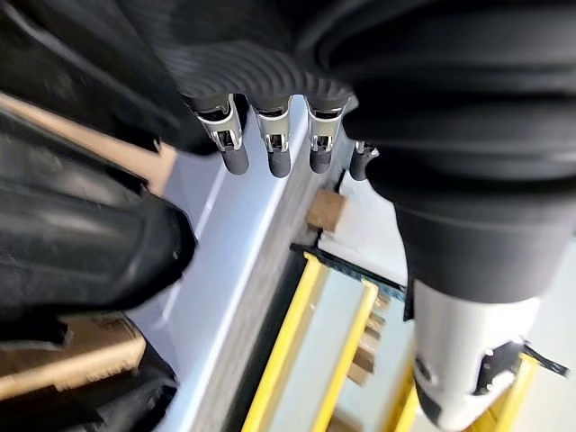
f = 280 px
Depth check: which is nearer the camera, the surface at x=548, y=75 or the surface at x=44, y=22? Answer: surface at x=548, y=75
Is the separation between the surface at x=519, y=148 and the camera under 110mm? Return a boolean. Answer: true
Of the two, the surface at x=97, y=210 and the surface at x=506, y=347, which one is farther back? Answer: surface at x=97, y=210
I'd like the distance from the camera to the surface at x=421, y=62. Use millimetres. Digits only. Answer: 46
At what distance from the camera does the surface at x=448, y=380 appear (millimetres)? Digits only. Answer: 69
I need the actual distance from the surface at x=548, y=75 to the surface at x=44, y=22, not the on-screen one. Use millimetres. Digits only. Answer: 287
